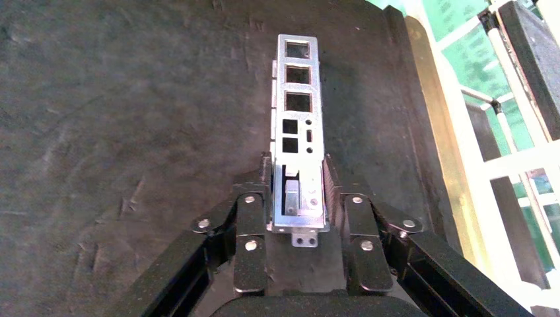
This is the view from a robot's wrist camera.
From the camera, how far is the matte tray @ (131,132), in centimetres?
14.2

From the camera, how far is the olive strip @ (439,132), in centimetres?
29.5

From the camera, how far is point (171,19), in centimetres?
17.4

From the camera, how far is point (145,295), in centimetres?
7.6

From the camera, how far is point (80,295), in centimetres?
11.4

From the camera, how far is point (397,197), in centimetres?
23.2

